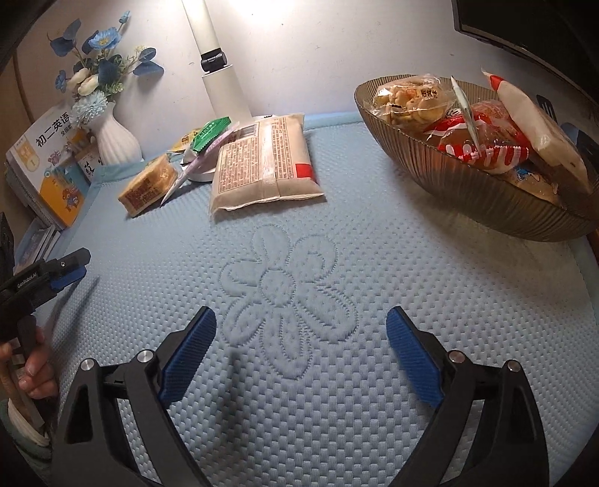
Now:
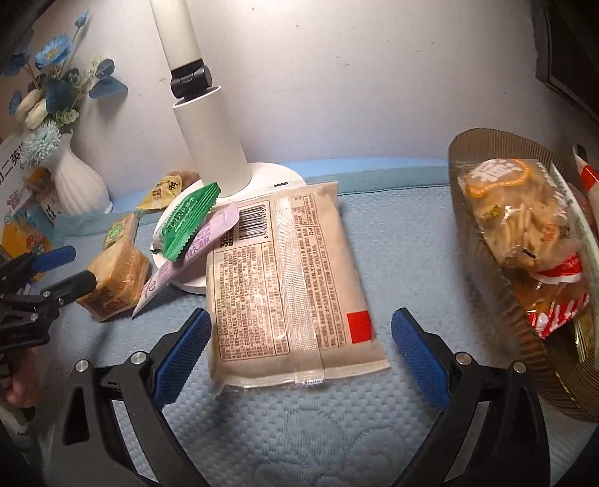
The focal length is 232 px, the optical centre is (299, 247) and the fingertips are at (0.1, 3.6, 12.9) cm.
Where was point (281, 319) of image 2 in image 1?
[257, 167]
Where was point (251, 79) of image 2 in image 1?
[254, 63]
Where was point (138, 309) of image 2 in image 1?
[166, 197]
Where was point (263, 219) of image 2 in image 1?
[254, 129]
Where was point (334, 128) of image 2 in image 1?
[313, 92]
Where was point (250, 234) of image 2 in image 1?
[246, 135]
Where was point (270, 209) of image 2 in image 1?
[259, 125]
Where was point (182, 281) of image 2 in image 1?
[201, 172]
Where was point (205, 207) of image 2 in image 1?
[221, 128]
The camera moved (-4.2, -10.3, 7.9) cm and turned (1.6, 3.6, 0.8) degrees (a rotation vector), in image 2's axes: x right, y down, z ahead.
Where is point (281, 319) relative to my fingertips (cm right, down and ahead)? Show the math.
Same point in image 1: (257, 167)
Lens distortion: small
With the camera's turn undone = (257, 167) rotated by (-1.6, -3.6, -0.8) degrees = (241, 174)
Disparity in y = 174 − 319 = -145 px
Pixels from centre = 174 − 247 = -73 px
Depth = (focal length × move down − pixels from centre × move ahead) / disparity = (232 × (-10.3) − (-73) × 7.9) / (-145) = (-2389.6 − (-576.7)) / (-145) = -1812.9 / (-145) = 12.5 cm
Right of the camera = (x − centre x) × depth / focal length = (281 − 299) × 12.5 / 232 = -1.0 cm
Down from the camera = (y − centre y) × depth / focal length = (319 − 247) × 12.5 / 232 = 3.9 cm
From the fingertips = (right, down, depth) − fingertips = (-1.0, 3.9, 12.5) − (0.1, 3.6, 12.9) = (-1.1, 0.3, -0.4) cm
Between the fingers? yes
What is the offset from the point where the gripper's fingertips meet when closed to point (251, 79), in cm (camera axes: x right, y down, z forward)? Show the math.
Same point in image 1: (254, 63)
Lens distortion: too large to triangulate
Depth ≈ 20.0 cm
Right of the camera ≈ -5.2 cm
Down from the camera ≈ -18.3 cm
From the fingertips = (right, down, depth) − fingertips = (-5.2, -18.3, 20.0) − (0.1, 3.6, 12.9) = (-5.3, -21.9, 7.1) cm
Between the fingers? no
